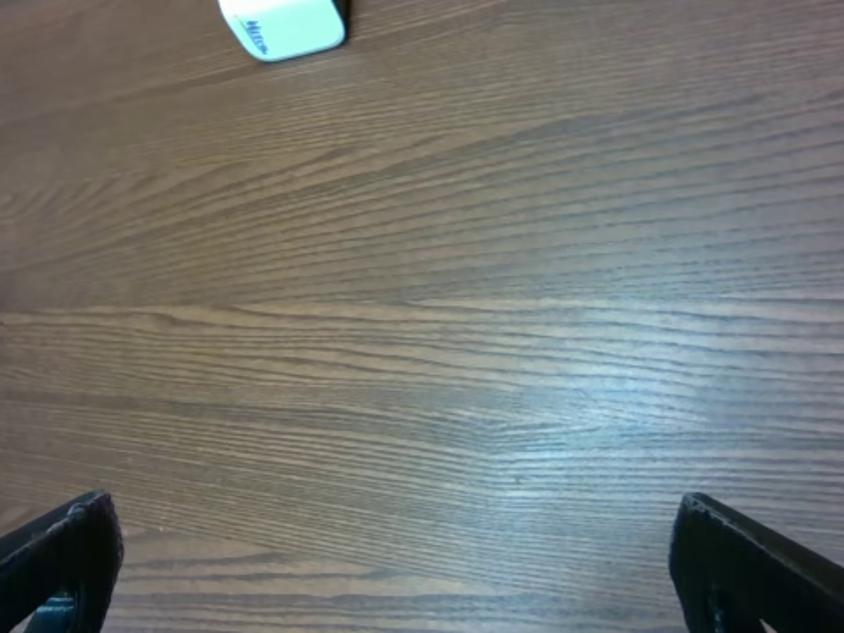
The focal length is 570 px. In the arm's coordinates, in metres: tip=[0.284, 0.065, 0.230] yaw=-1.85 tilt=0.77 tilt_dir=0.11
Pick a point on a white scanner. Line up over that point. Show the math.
White scanner: pixel (285, 29)
Spot straight below the gripper: (545, 488)
Error right in the picture ≈ -0.170 m
Error up in the picture ≈ 0.336 m
Picture right, in the arm's axes = (cos(yaw), sin(yaw)) = (cos(-1.85), sin(-1.85)) = (-0.276, -0.961)
Picture up, in the arm's axes = (-sin(yaw), cos(yaw)) = (0.961, -0.276)
Move = error right * picture right + error up * picture up = -0.170 * (-0.276, -0.961) + 0.336 * (0.961, -0.276) = (0.370, 0.071) m
Goal = tip + move = (0.284, 0.065) + (0.370, 0.071) = (0.654, 0.136) m
Length of the move = sqrt(0.370^2 + 0.071^2) = 0.377 m
Already lined up (within 0.02 m)? 0.377 >= 0.02, so no
